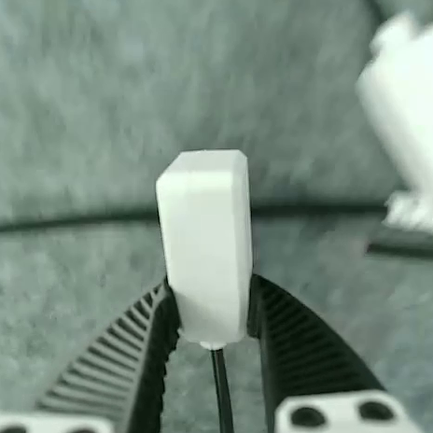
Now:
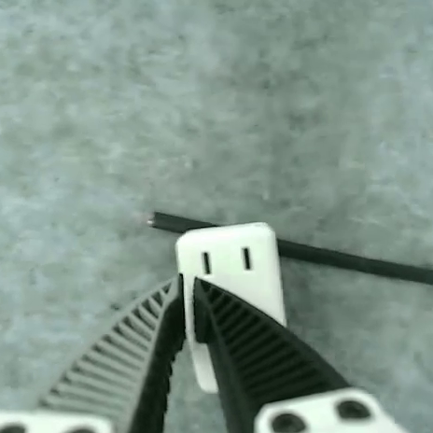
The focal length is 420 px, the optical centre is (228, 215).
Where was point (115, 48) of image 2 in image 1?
out of view
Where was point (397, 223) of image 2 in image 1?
[263, 163]
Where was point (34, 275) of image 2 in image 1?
out of view
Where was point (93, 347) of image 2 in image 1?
on the gripper
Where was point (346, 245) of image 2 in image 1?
hidden
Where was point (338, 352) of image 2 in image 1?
hidden
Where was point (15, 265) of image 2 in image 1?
out of view
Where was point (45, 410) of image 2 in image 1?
on the gripper
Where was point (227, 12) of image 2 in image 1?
out of view
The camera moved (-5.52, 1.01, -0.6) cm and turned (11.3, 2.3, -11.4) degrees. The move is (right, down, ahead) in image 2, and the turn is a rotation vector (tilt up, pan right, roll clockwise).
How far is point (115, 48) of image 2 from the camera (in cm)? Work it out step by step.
In image 1: out of view, so can't triangulate
Depth by eye: about 14.4 cm
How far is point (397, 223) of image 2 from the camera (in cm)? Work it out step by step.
In image 1: (263, 163)
Lens distortion: small
Without the rotation = (263, 163) rotated by (-11.3, -2.3, 11.4) degrees = (247, 252)
Parallax in x = 247 - 397 = -150 px
Pixels from centre = 247 - 228 = 19 px
Depth = (focal length * move right - pixels from centre * move ahead) / parallax = (420 * (-5.52) - 19 * (-0.6)) / (-150) = (-2318.4 - (-11.4)) / (-150) = -2307 / (-150) = 15.4 cm
